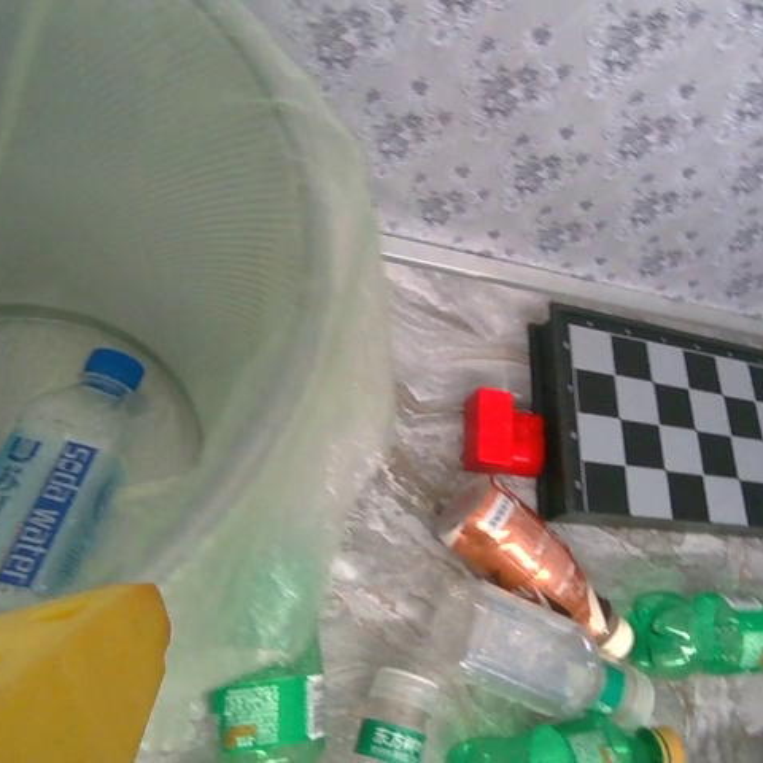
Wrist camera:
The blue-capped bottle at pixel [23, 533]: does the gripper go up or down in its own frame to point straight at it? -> down
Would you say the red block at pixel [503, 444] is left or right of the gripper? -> right
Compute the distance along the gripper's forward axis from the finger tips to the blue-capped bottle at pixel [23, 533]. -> 17.6 centimeters
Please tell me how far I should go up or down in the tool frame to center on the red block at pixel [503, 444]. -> 17.5 centimeters down
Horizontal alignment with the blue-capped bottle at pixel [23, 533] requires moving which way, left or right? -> left
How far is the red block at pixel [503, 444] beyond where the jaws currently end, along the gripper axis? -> 33.9 centimeters
